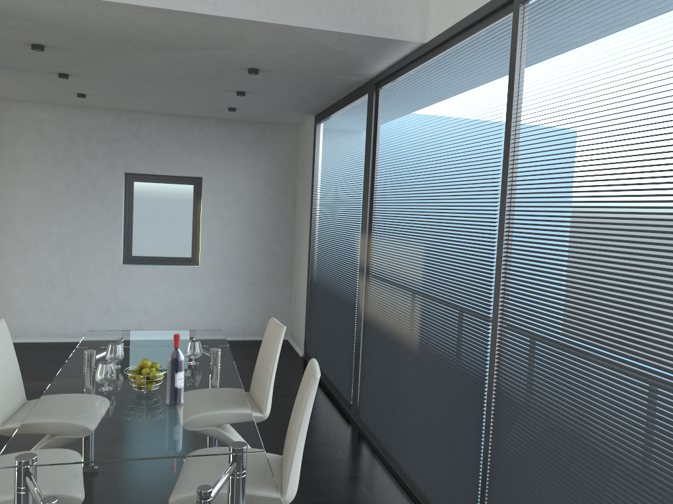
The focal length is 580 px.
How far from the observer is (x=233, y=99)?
5669mm

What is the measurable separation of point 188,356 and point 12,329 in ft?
14.2

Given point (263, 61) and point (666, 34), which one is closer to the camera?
point (666, 34)

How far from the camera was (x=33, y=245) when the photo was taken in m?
6.60

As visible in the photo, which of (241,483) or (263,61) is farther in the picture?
(263,61)

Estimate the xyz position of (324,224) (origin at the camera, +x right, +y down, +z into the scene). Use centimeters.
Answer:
(-12, -28, 590)

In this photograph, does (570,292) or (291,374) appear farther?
(291,374)

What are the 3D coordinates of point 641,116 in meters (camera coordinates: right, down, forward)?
(0.97, -0.43, 1.85)

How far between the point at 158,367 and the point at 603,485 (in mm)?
2013

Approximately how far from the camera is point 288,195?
24.0 feet

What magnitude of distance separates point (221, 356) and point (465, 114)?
2016mm

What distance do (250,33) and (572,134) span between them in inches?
83.4

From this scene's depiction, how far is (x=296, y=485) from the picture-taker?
2.47m

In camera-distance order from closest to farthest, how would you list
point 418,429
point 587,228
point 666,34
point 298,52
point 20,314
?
point 666,34, point 587,228, point 418,429, point 298,52, point 20,314

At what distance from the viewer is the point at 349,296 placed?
495 cm

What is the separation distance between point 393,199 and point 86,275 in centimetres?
433

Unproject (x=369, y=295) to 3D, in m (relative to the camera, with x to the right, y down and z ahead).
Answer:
(0.25, 0.33, 4.40)

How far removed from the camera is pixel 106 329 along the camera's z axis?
22.6 ft

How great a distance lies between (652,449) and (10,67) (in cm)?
515

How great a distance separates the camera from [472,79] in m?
2.99

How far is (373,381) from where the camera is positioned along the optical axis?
13.9 feet

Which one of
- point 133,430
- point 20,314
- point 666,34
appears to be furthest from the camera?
point 20,314

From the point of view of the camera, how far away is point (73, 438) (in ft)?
7.36
